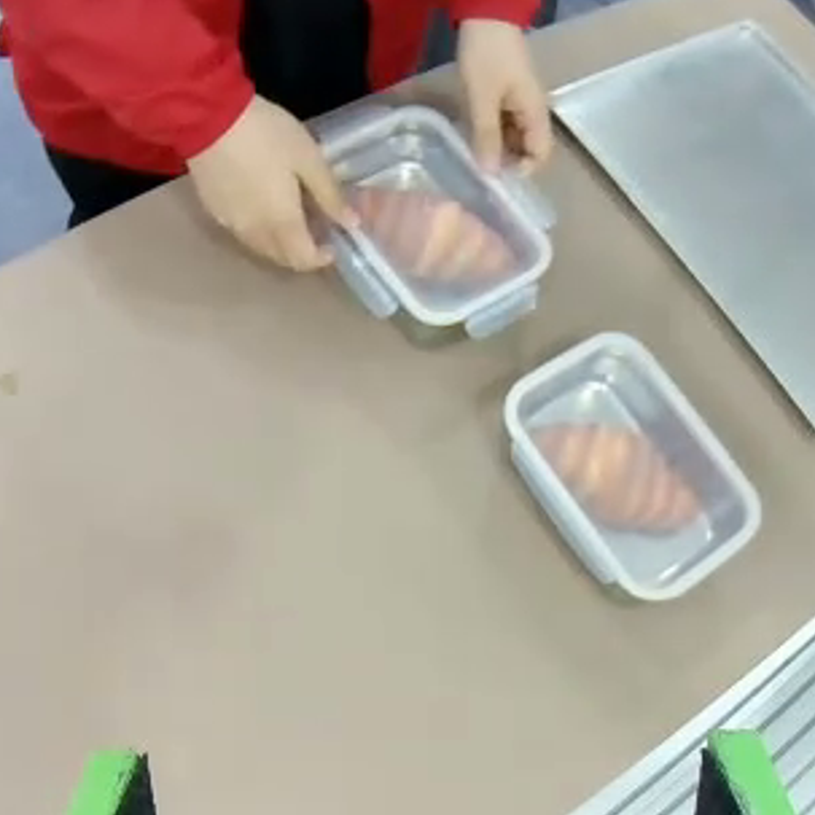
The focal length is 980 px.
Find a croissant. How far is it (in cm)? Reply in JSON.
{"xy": [622, 480], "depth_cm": 72.4}
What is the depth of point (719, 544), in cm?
69.4
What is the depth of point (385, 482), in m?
0.722
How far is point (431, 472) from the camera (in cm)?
73.0
